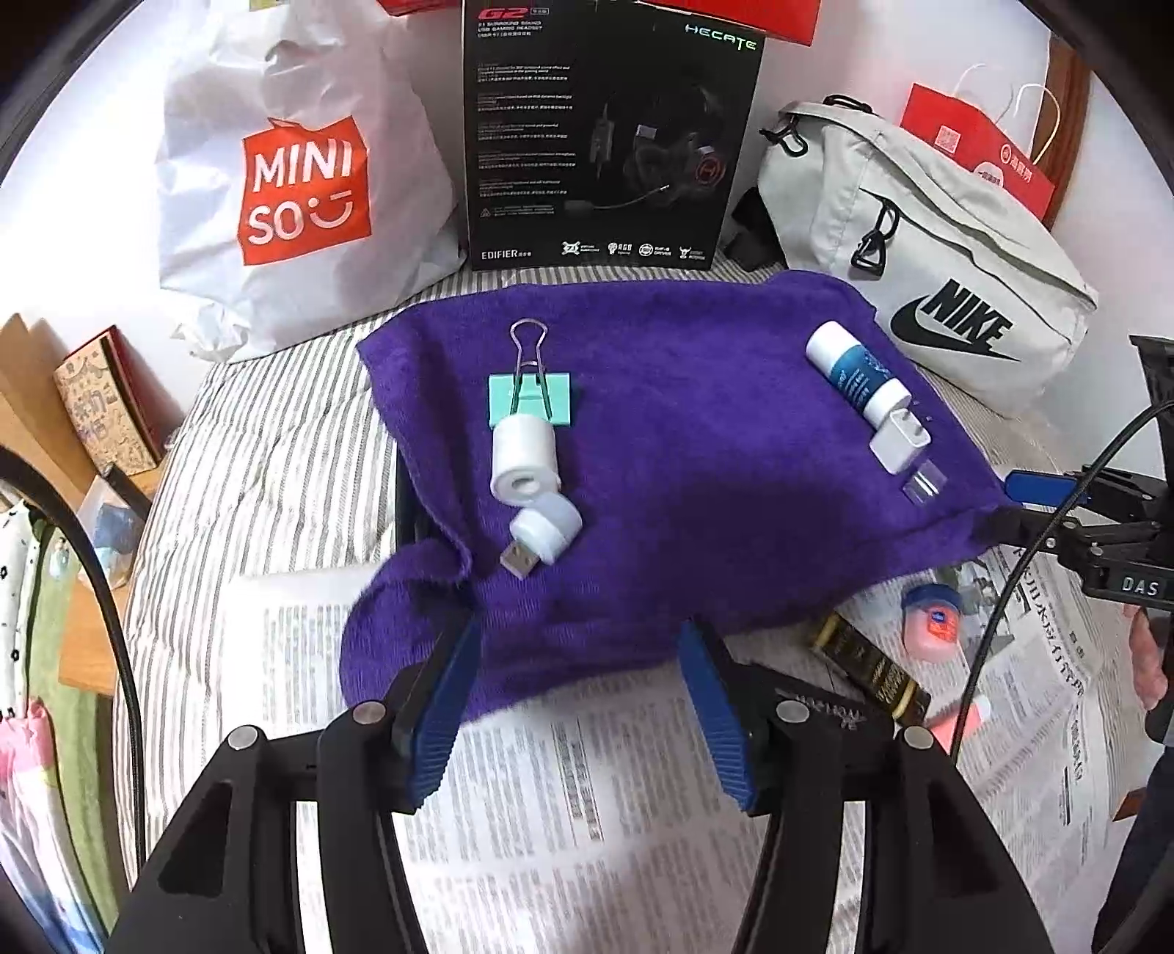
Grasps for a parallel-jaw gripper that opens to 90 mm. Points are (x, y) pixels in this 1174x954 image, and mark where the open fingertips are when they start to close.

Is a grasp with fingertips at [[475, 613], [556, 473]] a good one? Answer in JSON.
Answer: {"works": false, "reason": "blocked"}

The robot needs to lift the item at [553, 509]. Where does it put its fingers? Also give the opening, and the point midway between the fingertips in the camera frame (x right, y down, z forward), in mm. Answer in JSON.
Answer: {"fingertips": [[494, 528], [599, 547]], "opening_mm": 45, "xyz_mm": [-15, 12, 189]}

